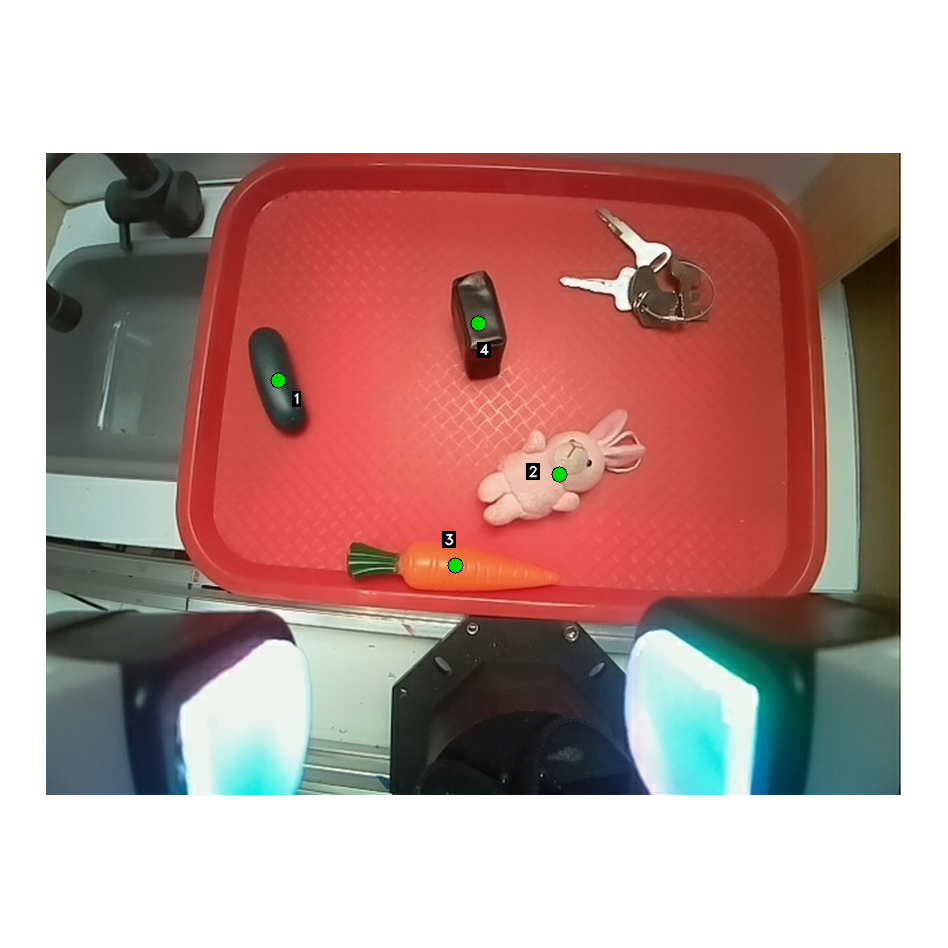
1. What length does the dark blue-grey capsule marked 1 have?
71 millimetres
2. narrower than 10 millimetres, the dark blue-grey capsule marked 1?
no
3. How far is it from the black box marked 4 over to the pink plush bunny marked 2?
98 millimetres
